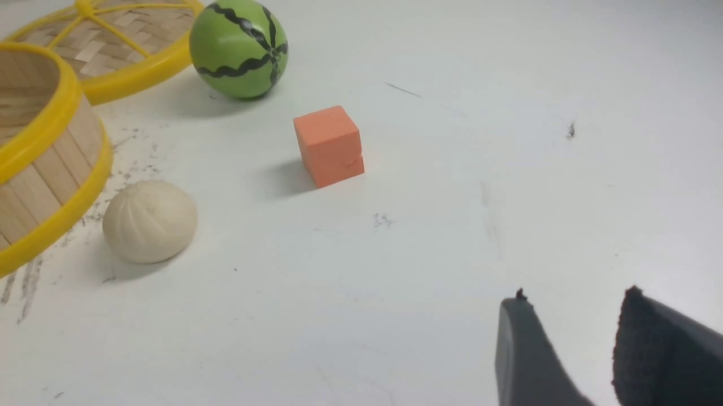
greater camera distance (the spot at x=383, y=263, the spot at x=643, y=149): spot at x=643, y=149
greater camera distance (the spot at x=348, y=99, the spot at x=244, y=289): spot at x=348, y=99
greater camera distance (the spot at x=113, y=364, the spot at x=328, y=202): spot at x=328, y=202
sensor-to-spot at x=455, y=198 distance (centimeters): 32.2
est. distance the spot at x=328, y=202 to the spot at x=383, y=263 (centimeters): 6.4
